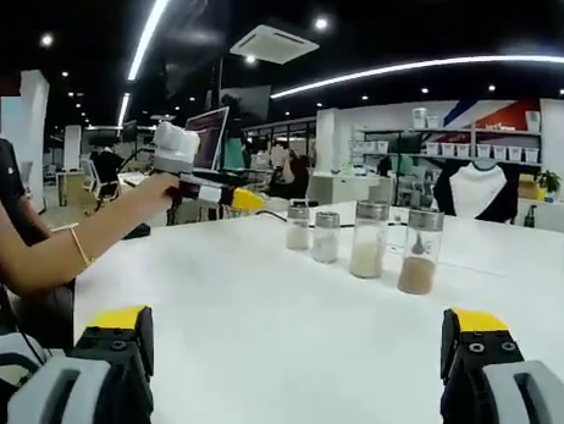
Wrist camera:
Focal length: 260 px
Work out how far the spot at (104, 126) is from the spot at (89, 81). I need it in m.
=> about 1.48 m
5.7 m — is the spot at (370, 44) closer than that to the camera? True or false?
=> true
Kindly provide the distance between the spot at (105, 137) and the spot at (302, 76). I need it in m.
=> about 4.87 m
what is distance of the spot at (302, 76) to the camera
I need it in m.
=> about 4.59 m
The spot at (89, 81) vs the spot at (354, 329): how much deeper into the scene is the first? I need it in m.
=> about 3.44 m
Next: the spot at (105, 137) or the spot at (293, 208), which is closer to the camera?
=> the spot at (293, 208)
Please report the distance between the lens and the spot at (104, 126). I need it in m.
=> about 5.01 m
